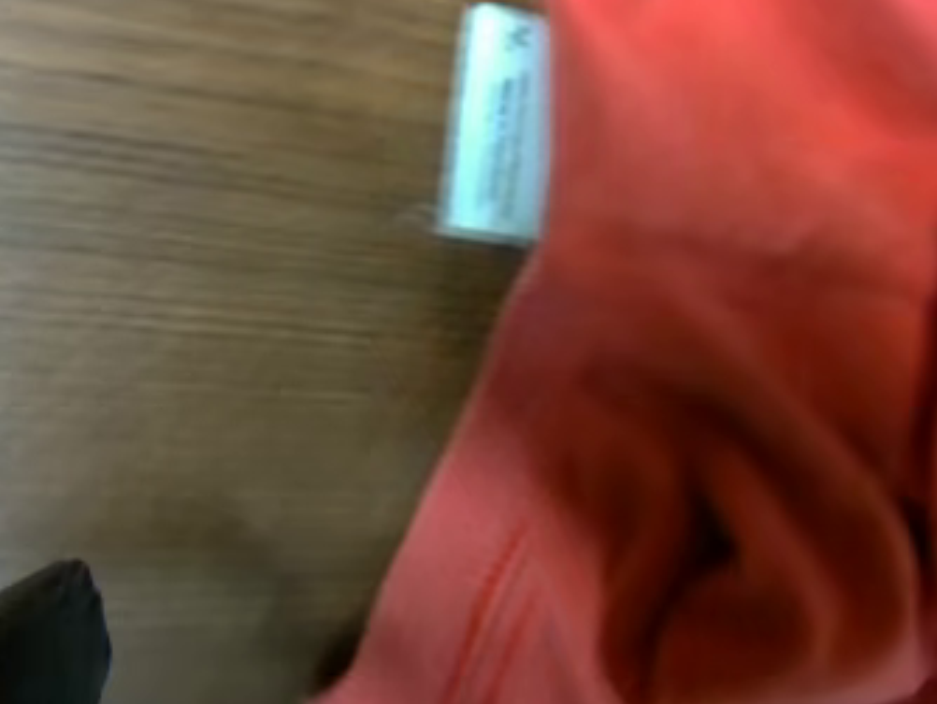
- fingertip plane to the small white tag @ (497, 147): 6 centimetres
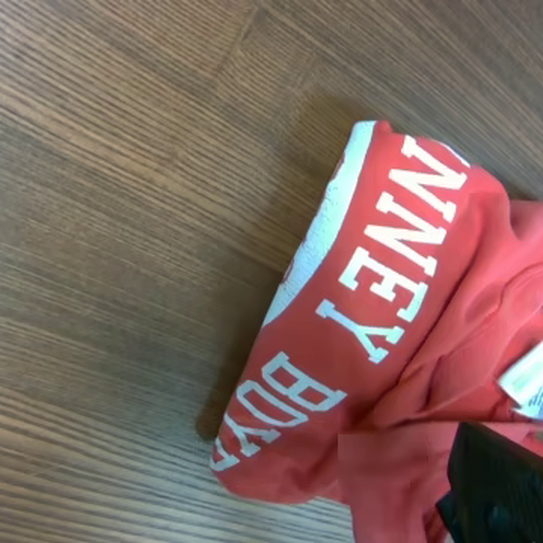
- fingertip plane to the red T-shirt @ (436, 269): 16 centimetres
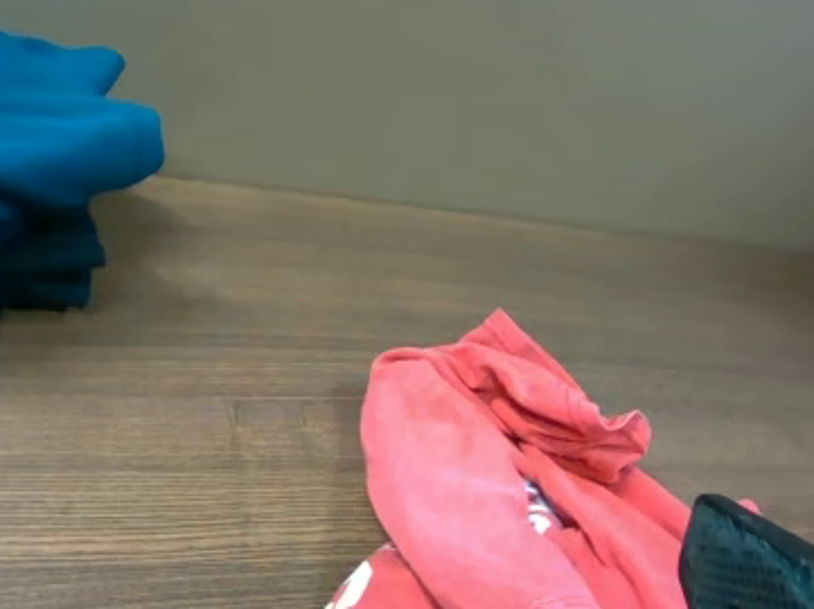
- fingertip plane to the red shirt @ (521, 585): 11 centimetres
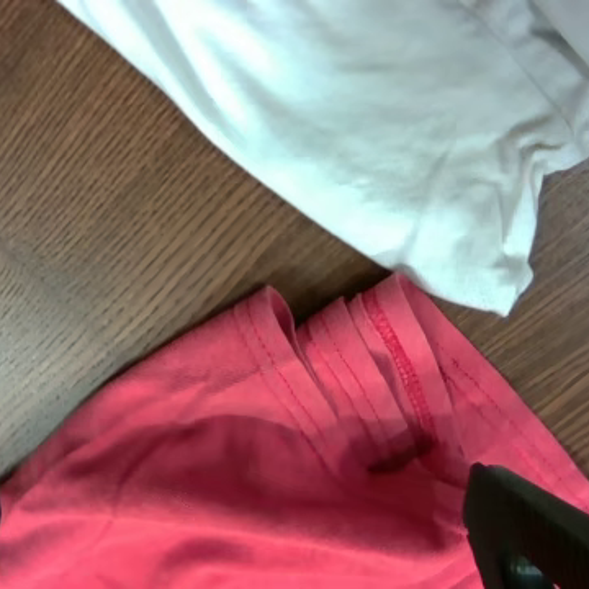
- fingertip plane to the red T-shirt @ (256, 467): 9 centimetres
